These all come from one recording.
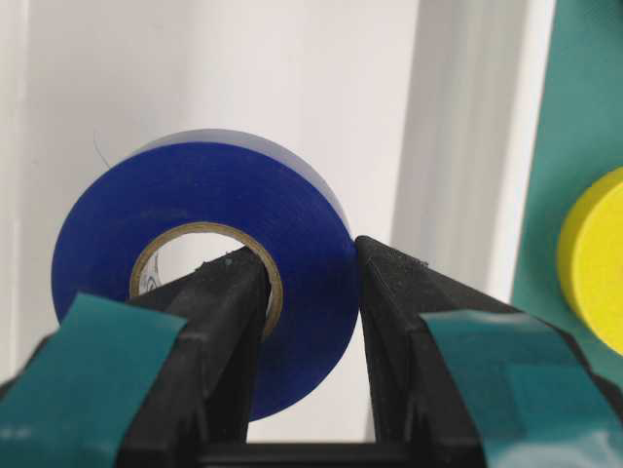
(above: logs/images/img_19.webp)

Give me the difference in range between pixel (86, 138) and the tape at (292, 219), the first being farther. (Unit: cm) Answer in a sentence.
With the tape at (292, 219) set to zero depth, pixel (86, 138) sits at 11.3 cm.
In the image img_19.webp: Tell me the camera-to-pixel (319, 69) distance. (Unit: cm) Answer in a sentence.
Measured from the camera, pixel (319, 69) is 24.2 cm away.
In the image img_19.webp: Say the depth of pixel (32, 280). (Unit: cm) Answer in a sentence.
Seen from the camera, pixel (32, 280) lies at a depth of 26.2 cm.
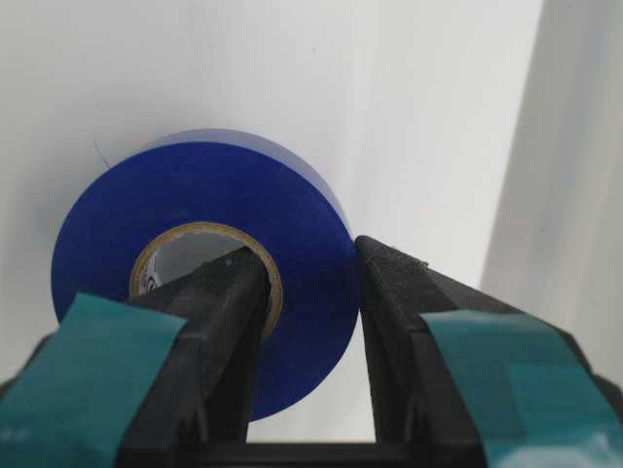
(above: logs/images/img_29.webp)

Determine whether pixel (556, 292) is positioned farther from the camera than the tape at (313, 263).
Yep.
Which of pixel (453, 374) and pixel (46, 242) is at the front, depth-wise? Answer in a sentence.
Comparing pixel (453, 374) and pixel (46, 242), the smaller distance from the camera belongs to pixel (453, 374).
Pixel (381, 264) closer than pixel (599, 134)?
Yep.
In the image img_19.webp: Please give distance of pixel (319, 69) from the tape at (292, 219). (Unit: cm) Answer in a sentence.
Taking depth into account, pixel (319, 69) and the tape at (292, 219) are 11.9 cm apart.
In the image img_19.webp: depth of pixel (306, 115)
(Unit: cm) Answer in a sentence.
Relative to the camera, pixel (306, 115) sits at a depth of 24.6 cm.
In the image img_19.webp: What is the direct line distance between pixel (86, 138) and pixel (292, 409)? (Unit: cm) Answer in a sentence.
The segment joining pixel (86, 138) and pixel (292, 409) has a length of 14.2 cm.
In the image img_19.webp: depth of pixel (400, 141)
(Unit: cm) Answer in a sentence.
The distance from the camera to pixel (400, 141) is 24.5 cm.
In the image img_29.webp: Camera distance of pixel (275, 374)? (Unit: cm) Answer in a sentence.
Pixel (275, 374) appears at a camera distance of 15.4 cm.
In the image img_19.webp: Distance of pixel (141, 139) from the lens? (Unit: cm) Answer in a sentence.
Pixel (141, 139) appears at a camera distance of 25.2 cm.
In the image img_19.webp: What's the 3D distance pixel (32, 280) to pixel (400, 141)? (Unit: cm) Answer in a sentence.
The distance of pixel (32, 280) from pixel (400, 141) is about 16.4 cm.
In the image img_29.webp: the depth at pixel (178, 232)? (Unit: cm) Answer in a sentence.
Measured from the camera, pixel (178, 232) is 14.0 cm away.
